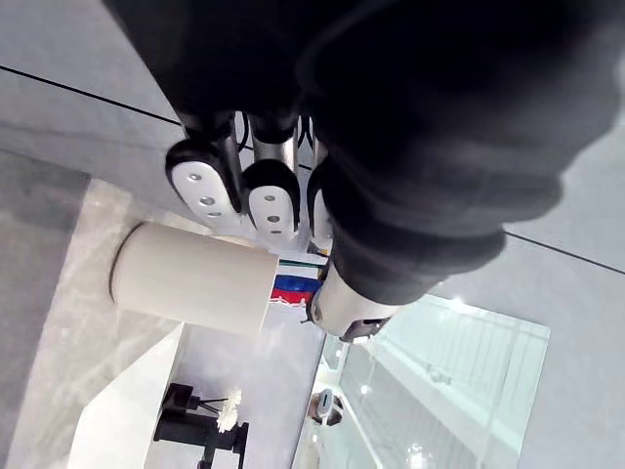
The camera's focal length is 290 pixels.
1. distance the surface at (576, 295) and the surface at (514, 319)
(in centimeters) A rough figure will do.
21 centimeters
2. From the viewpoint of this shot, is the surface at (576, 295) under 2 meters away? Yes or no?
yes
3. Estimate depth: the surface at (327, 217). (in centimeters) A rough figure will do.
11 centimeters
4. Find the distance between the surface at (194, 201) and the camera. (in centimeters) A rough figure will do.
11 centimeters
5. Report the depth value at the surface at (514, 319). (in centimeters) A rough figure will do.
94 centimeters
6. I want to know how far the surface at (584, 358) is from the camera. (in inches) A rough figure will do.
37 inches
